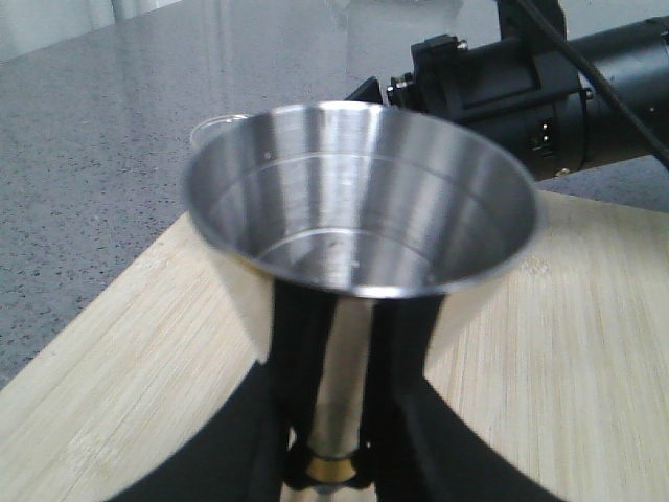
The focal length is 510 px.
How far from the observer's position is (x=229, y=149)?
86 millimetres

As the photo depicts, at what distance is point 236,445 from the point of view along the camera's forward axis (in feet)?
0.228

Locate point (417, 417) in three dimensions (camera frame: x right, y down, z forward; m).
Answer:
(0.012, 0.028, 0.076)

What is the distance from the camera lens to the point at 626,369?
0.704 feet

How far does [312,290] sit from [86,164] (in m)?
0.353

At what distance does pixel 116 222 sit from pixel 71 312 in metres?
0.076

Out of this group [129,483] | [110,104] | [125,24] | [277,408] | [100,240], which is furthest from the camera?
[125,24]

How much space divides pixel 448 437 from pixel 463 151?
0.048 meters

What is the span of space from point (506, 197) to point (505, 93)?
13.5 cm

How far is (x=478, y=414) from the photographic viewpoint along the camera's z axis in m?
0.192

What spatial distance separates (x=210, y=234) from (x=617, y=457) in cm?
18.1

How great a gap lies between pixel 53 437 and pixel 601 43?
9.80 inches

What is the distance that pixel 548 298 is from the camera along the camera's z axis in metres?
0.248

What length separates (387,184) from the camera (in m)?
0.104

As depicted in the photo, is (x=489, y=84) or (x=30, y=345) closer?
(x=489, y=84)

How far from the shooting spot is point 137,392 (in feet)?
0.627

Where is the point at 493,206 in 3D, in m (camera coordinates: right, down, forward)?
(0.027, -0.004, 0.088)

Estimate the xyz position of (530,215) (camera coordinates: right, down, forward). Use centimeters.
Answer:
(2.9, -0.2, 7.6)

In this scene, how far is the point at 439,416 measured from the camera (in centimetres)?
7.7

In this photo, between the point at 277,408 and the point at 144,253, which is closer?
the point at 277,408

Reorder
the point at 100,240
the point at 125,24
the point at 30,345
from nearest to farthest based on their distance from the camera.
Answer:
1. the point at 30,345
2. the point at 100,240
3. the point at 125,24

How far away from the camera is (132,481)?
16.4 cm

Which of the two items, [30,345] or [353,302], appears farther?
[30,345]
